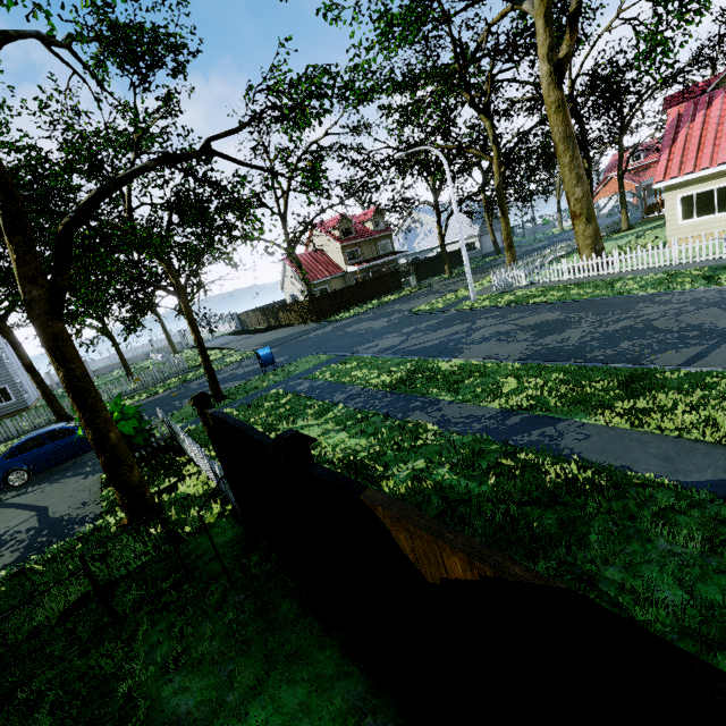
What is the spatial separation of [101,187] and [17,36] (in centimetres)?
363

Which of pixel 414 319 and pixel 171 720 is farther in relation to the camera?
pixel 414 319

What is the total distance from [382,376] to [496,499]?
752 cm

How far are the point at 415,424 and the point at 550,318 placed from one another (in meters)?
8.56

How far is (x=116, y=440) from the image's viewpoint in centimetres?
673

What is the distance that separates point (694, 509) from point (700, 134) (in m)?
21.8

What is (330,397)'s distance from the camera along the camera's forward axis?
1183cm

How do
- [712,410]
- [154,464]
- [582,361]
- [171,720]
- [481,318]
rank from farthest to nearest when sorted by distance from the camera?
[481,318] > [154,464] > [582,361] > [712,410] > [171,720]

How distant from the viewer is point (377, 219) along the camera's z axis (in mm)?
43375

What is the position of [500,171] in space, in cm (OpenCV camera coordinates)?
(1010, -1401, 2661)

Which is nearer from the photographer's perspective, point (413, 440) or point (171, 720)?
point (171, 720)

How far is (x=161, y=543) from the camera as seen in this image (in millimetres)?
6465

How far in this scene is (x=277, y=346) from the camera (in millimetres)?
26250

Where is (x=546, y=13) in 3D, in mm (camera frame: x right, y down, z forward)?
(8351, -15952, 16547)

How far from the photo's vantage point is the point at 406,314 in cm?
2347

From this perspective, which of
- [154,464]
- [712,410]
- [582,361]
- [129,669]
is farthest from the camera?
[154,464]

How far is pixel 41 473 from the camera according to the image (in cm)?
1334

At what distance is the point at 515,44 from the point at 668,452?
29379 mm

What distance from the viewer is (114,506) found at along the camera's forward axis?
8.48 meters

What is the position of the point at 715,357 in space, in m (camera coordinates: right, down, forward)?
(7.44, -0.11, 7.67)

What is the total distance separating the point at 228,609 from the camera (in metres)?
4.64

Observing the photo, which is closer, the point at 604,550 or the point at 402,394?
the point at 604,550

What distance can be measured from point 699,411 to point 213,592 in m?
8.01
